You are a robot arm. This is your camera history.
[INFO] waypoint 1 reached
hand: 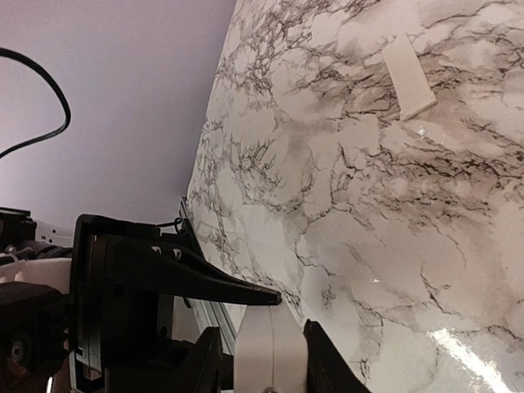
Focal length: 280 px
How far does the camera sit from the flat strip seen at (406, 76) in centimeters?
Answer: 15 centimeters
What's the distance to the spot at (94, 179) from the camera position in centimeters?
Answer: 68 centimeters
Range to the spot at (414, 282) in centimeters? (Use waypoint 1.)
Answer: 13 centimeters
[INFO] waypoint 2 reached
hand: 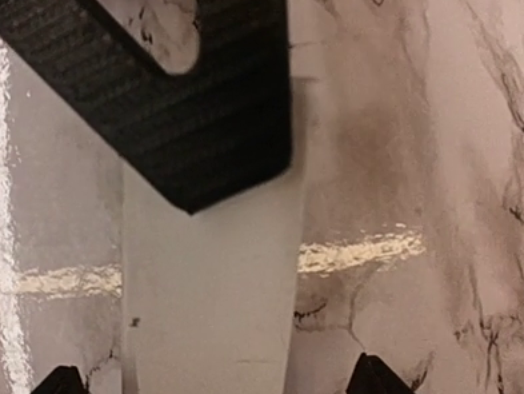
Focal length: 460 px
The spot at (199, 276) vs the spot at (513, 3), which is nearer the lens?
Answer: the spot at (199, 276)
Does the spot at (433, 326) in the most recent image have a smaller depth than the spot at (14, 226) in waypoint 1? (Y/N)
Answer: Y
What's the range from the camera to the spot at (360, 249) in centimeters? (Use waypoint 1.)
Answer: 17 centimeters
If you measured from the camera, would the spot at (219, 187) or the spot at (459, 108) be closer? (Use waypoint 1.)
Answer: the spot at (459, 108)
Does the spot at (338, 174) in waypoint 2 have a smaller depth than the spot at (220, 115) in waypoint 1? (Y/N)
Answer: Y
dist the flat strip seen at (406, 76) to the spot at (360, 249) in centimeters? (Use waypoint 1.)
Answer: 12 centimeters
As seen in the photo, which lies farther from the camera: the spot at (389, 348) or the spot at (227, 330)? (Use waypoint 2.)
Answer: the spot at (389, 348)
